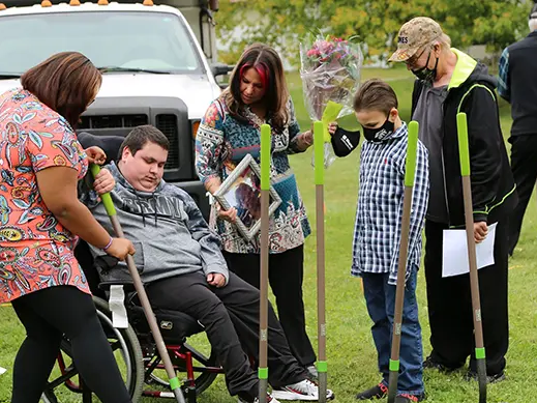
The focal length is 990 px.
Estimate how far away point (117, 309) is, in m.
4.652
